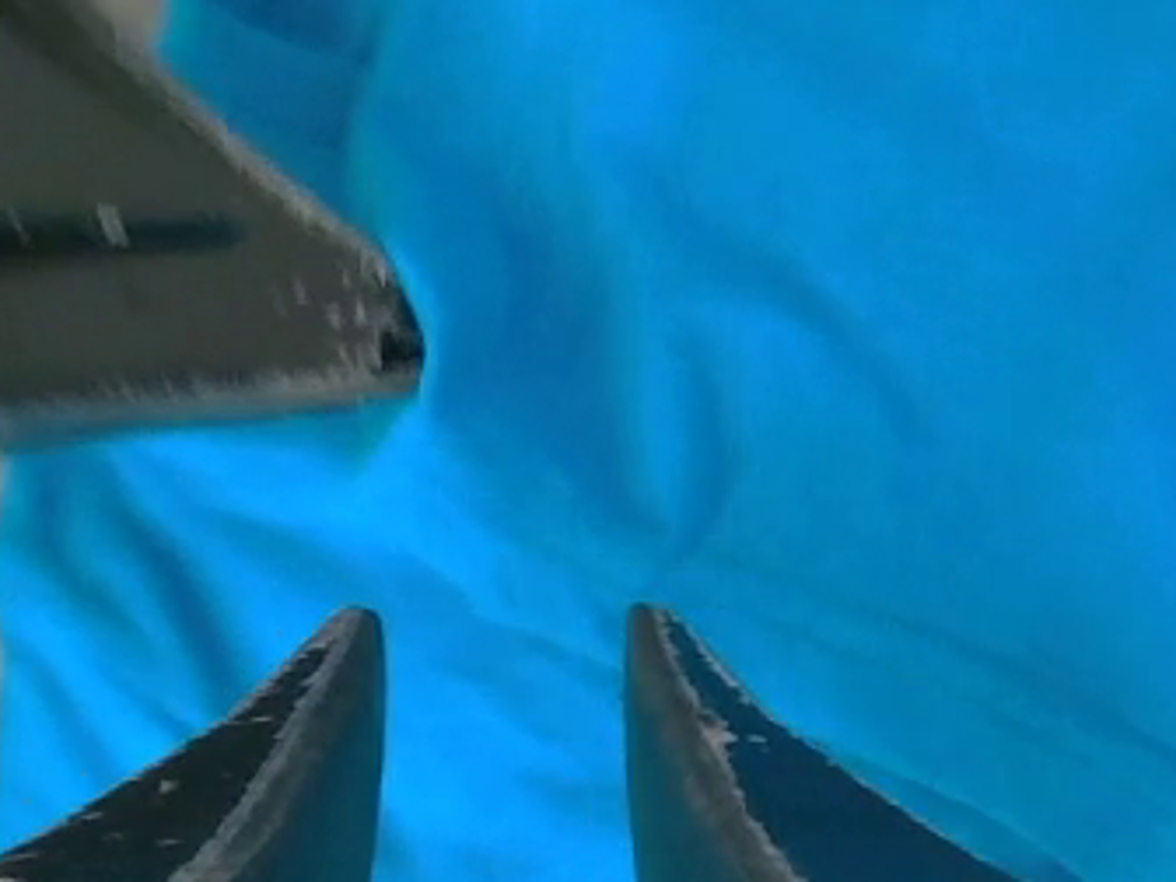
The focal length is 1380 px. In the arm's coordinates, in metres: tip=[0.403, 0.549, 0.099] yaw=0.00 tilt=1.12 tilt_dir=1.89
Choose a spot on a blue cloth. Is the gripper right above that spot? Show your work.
Blue cloth: at (981, 106)
Where the gripper would land: (737, 648)
Gap right in the image ≈ 0.040 m
Gap up in the image ≈ 0.072 m
Image right, in the arm's axes = (cos(yaw), sin(yaw)) = (cos(0.00), sin(0.00)) = (1.000, 0.000)
Image up, in the arm's axes = (-sin(yaw), cos(yaw)) = (0.000, 1.000)
Move = gap right × image right + gap up × image up = 0.040 × (1.000, 0.000) + 0.072 × (0.000, 1.000) = (0.040, 0.072) m
Goal = tip + move = (0.403, 0.549) + (0.040, 0.072) = (0.443, 0.621) m
Length of the move = √(0.040² + 0.072²) = 0.082 m
Lined up (within 0.02 m)? 0.082 ≥ 0.02, so no
